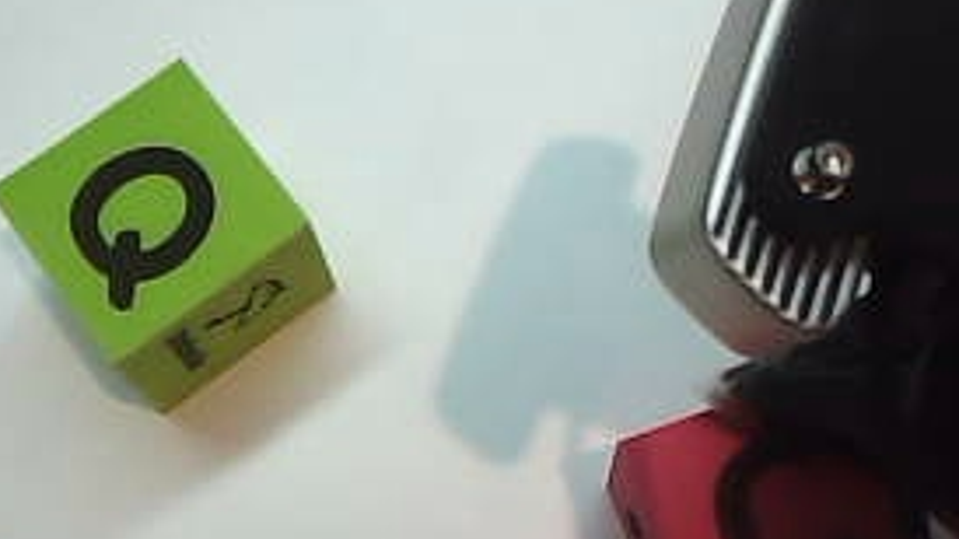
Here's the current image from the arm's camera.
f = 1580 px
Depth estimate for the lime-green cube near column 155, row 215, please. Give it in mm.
I'd say 344 millimeters.
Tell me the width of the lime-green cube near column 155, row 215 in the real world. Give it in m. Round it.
Just about 0.05 meters.
